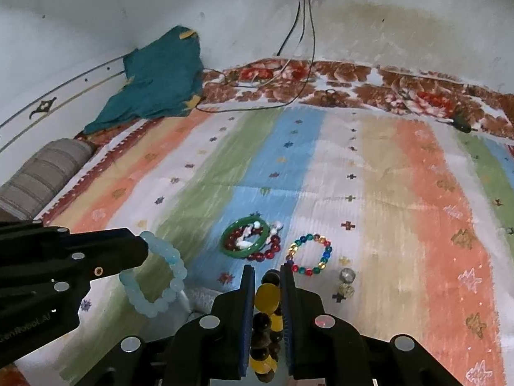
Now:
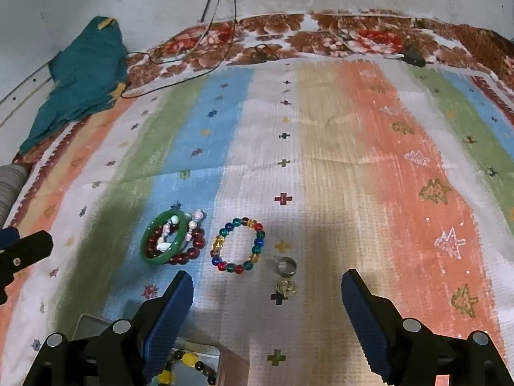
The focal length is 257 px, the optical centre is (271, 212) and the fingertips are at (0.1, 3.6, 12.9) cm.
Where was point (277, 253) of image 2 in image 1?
[340, 265]
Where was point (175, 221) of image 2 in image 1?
[257, 226]
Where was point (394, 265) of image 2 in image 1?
[426, 288]
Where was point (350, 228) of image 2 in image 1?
[396, 256]
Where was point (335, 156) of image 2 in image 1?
[390, 200]
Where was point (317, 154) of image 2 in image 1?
[377, 195]
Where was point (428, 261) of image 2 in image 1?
[451, 289]
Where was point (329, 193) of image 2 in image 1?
[383, 227]
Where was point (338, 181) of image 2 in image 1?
[391, 219]
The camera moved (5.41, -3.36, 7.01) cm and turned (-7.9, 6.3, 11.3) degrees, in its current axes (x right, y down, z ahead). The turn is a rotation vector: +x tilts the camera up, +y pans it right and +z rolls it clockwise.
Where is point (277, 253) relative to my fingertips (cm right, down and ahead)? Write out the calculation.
Match in image 1: (340, 265)
Lens distortion: too large to triangulate
Depth by eye ~ 25.9 cm
Right of the camera = (x - centre x) * depth / focal length = (277 - 271) * 25.9 / 257 = 0.6 cm
Down from the camera = (y - centre y) * depth / focal length = (253 - 212) * 25.9 / 257 = 4.1 cm
From the fingertips = (right, down, depth) - fingertips = (0.6, 4.1, 25.9) - (0.1, 3.6, 12.9) = (0.5, 0.5, 13.0) cm
Would the fingertips close on that exact spot? no
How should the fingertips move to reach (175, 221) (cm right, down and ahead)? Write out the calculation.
Match in image 1: (257, 226)
Lens distortion: too large to triangulate
Depth by eye ~ 29.1 cm
Right of the camera ~ -11.4 cm
Down from the camera ~ 1.0 cm
From the fingertips = (right, down, depth) - fingertips = (-11.4, 1.0, 29.1) - (0.1, 3.6, 12.9) = (-11.5, -2.6, 16.2) cm
Would the fingertips close on that exact spot? no
